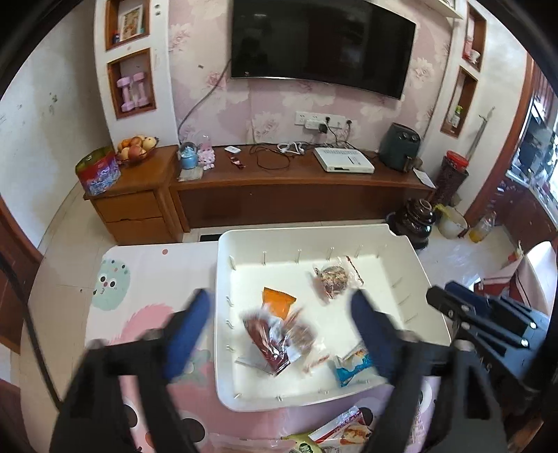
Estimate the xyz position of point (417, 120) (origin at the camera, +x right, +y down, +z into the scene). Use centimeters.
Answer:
(107.8, -89.1, 121.4)

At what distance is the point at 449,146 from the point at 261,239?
6.230 ft

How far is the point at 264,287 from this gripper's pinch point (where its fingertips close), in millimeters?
211

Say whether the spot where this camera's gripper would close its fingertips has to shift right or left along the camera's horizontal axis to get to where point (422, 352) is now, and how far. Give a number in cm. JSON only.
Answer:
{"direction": "right", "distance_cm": 5.5}

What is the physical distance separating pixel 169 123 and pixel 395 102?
147.4 cm

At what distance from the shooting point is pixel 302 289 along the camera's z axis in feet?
1.16

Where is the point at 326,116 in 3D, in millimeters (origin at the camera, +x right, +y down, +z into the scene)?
(315, -768, 1194)

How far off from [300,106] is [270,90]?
0.21 metres

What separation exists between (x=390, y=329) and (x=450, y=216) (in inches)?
72.52

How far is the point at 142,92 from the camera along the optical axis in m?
0.84

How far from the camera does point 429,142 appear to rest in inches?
49.57

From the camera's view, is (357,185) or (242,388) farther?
(357,185)

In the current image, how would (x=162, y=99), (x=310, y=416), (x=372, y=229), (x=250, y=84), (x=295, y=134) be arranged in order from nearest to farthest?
(x=310, y=416), (x=372, y=229), (x=162, y=99), (x=250, y=84), (x=295, y=134)

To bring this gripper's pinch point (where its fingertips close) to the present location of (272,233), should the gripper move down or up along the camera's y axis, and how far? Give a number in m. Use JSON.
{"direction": "up", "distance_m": 0.038}

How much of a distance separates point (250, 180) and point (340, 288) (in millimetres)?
844

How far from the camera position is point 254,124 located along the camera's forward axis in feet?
3.95

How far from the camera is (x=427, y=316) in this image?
10.27 inches

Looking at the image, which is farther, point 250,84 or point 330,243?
point 250,84

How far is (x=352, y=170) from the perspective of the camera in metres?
1.15

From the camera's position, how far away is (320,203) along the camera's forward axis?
125.3 centimetres

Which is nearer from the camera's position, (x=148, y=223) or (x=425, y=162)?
(x=148, y=223)

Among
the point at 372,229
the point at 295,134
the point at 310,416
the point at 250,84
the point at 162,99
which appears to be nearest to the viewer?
the point at 310,416

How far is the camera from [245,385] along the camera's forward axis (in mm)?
244

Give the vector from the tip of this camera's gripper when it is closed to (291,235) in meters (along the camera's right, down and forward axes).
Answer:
(0.021, -0.036, 0.206)

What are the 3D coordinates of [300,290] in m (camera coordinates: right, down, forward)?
(0.039, 0.091, 0.352)

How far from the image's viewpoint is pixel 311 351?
27.5 cm

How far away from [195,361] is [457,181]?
1.83 m
